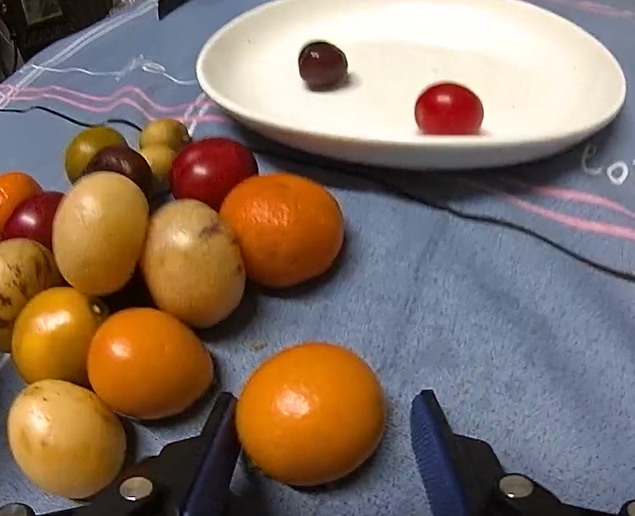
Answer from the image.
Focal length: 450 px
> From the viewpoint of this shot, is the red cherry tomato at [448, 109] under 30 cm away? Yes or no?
yes
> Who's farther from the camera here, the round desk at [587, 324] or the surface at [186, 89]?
That would be the surface at [186, 89].
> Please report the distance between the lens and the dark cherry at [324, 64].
About 23.5 cm from the camera.
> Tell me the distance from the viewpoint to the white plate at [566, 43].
Close to 24.4 cm.
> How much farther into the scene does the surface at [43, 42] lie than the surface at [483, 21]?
It's 112.4 cm farther away.
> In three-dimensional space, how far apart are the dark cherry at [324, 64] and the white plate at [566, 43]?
~17.0 cm
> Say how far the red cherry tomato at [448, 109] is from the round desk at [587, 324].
Estimated: 10.7 cm.
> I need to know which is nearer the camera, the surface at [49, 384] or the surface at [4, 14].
The surface at [49, 384] is closer.
